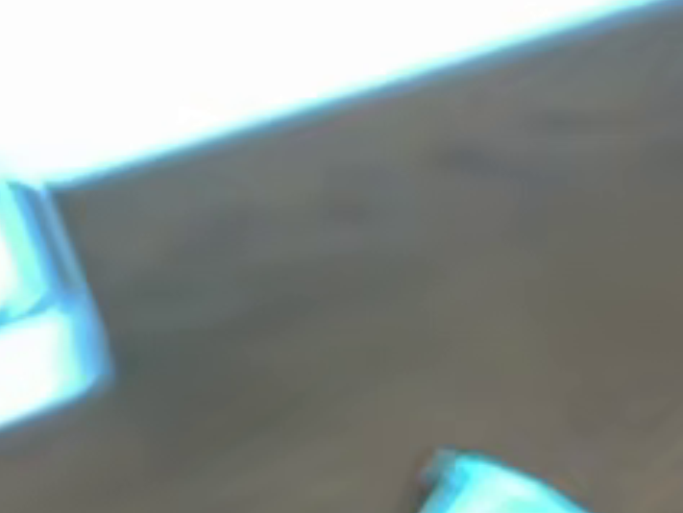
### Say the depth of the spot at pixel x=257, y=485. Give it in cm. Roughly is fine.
About 51 centimeters

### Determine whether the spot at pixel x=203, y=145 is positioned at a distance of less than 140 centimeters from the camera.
Yes

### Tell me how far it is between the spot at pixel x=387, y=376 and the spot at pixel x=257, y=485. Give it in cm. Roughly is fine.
About 10 centimeters

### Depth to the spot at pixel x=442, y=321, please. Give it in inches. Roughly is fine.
About 23 inches

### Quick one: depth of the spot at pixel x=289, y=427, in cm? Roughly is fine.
About 53 centimeters

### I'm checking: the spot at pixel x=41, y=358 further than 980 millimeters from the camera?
No

